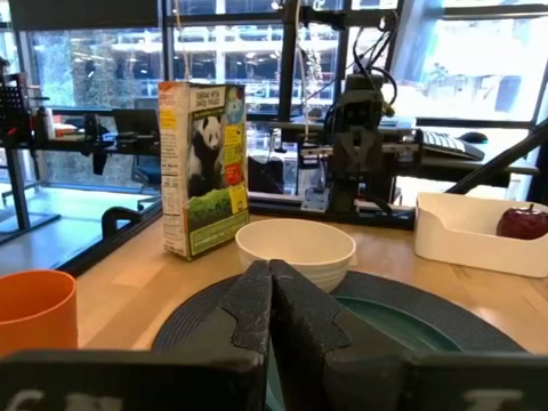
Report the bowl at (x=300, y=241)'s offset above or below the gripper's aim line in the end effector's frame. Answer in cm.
17.4 centimetres down
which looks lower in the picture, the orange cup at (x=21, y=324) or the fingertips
the orange cup at (x=21, y=324)
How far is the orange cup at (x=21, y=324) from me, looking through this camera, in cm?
25.3 centimetres
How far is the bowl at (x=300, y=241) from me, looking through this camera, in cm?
54.2 centimetres
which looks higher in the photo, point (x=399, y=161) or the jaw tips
point (x=399, y=161)
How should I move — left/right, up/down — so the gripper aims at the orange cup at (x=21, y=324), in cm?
15.6 centimetres to the left / 10.6 centimetres down
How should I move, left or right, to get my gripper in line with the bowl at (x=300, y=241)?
right
